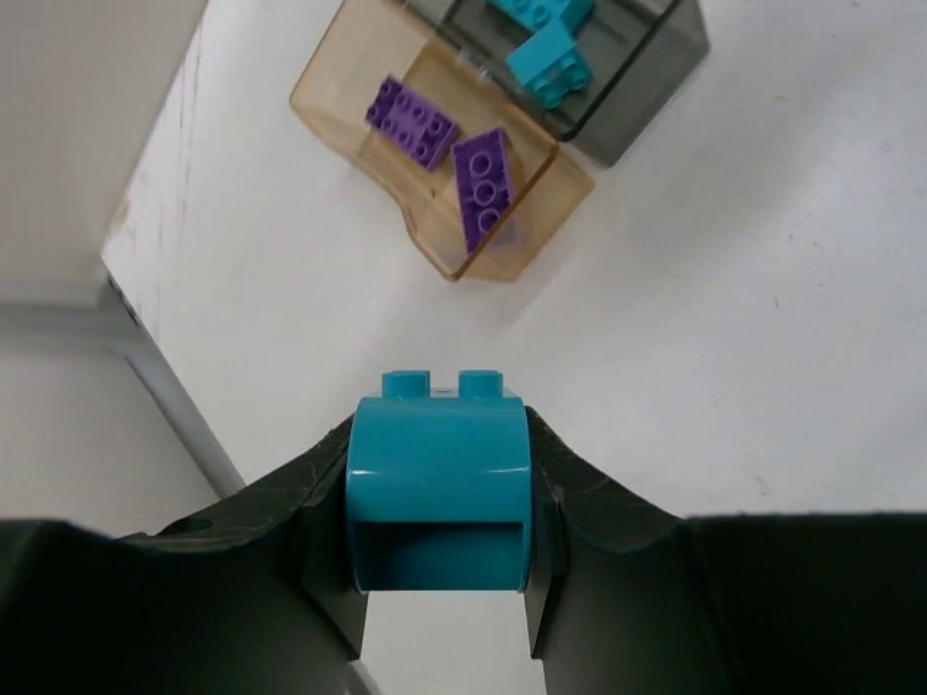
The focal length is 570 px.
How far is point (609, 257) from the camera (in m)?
0.296
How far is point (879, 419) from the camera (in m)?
0.238
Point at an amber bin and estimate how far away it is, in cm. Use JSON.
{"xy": [371, 42], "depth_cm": 32.5}
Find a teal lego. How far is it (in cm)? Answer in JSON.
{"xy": [548, 65], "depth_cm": 27.3}
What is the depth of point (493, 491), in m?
0.098
